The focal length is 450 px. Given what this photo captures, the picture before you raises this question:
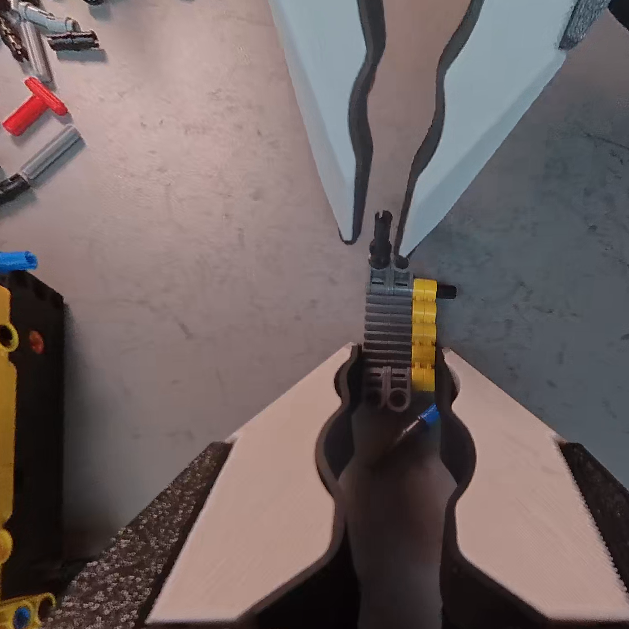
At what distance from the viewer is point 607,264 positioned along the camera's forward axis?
15.9 centimetres

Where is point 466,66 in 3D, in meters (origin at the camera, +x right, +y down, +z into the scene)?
(0.036, -0.053, 0.108)

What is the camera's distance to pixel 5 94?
20.6 cm

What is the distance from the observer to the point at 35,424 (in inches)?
5.54

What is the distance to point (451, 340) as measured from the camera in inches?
6.06

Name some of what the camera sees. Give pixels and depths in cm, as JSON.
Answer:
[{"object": "yellow beam", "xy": [423, 328], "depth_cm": 14.9}, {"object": "small assembly", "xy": [389, 325], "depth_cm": 15.1}, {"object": "blue-tipped black pin", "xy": [419, 421], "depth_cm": 13.7}]

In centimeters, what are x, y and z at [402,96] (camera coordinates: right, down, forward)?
(3.9, -8.3, 19.6)

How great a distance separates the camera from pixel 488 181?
0.583ft

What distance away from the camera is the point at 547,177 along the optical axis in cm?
17.7

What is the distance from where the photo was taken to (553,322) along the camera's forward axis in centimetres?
15.2

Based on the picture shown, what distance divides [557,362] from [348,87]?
0.347 feet

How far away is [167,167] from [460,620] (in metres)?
0.18

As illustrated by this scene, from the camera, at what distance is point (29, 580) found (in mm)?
121
